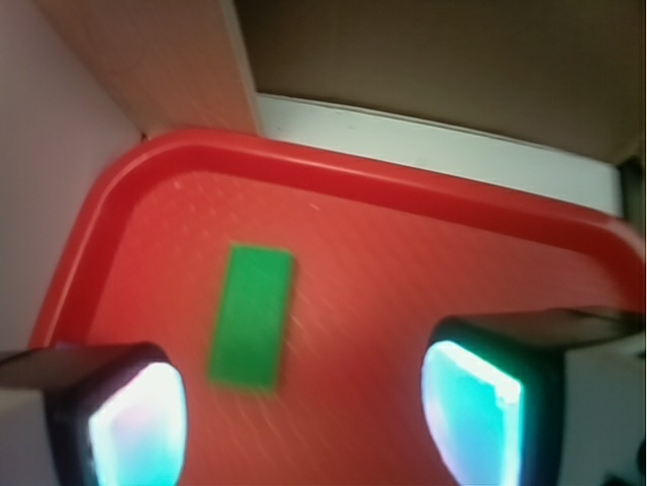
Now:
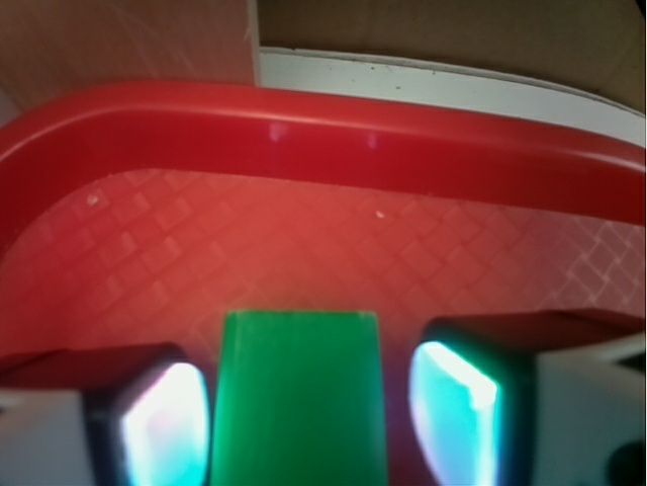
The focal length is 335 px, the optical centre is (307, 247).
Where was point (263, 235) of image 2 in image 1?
[257, 211]
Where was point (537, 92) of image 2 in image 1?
[448, 134]
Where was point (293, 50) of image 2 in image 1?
[293, 98]
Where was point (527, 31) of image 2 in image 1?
[438, 97]
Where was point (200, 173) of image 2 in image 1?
[230, 176]
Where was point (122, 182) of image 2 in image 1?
[191, 177]
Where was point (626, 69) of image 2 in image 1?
[520, 119]
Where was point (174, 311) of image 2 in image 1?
[212, 243]
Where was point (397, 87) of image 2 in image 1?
[351, 128]
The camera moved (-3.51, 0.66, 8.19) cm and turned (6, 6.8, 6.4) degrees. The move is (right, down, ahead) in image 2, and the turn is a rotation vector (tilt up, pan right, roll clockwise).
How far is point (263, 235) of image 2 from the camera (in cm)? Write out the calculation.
Match in image 1: (257, 211)
Lens distortion: small
With the camera's turn undone = (257, 211) rotated by (-6, -6.8, -6.4) degrees = (214, 254)
Disparity in x = 214 - 263 = -49 px
Pixels from centre = 214 - 307 = -93 px
Depth = (focal length * move right - pixels from centre * move ahead) / disparity = (335 * (-3.51) - (-93) * 8.19) / (-49) = (-1175.85 - (-761.67)) / (-49) = -414.18 / (-49) = 8.5 cm
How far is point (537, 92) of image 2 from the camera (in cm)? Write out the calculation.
Match in image 1: (448, 134)
Lens distortion: too large to triangulate
Depth by eye: about 11.6 cm
